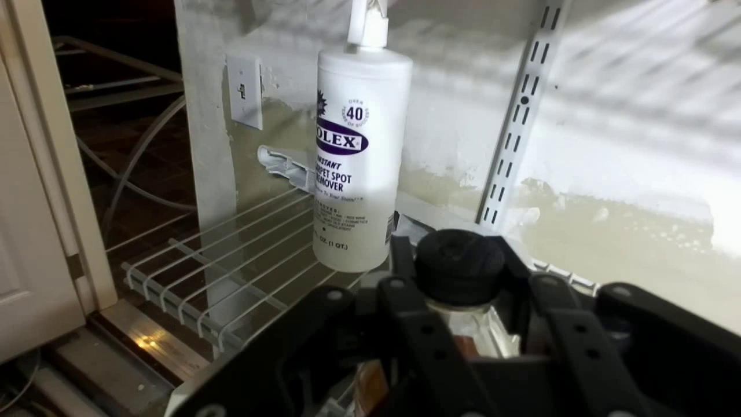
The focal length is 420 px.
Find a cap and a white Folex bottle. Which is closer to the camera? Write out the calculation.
Cap: pixel (460, 271), depth ~ 14.2 cm
White Folex bottle: pixel (362, 156), depth ~ 35.9 cm
Depths: 14.2 < 35.9
Closer to the camera: cap
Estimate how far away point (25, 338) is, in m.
1.491
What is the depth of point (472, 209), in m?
0.547
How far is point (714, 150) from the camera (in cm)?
39.2
